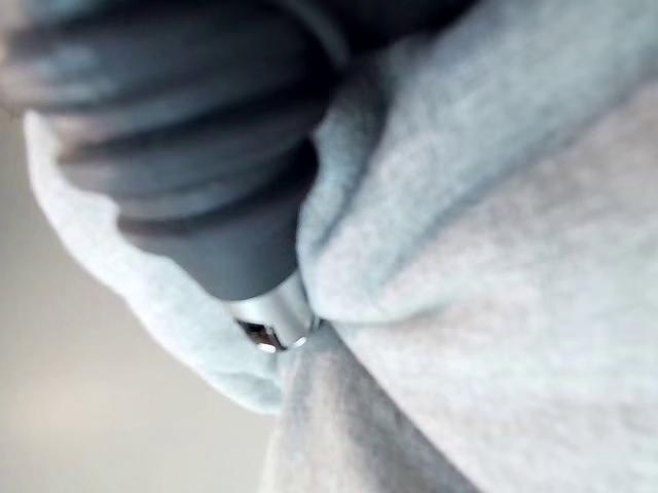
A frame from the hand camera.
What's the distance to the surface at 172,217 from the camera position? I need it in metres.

0.061 meters

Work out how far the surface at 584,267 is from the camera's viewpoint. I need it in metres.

0.052 meters

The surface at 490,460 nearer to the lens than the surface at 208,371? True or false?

true

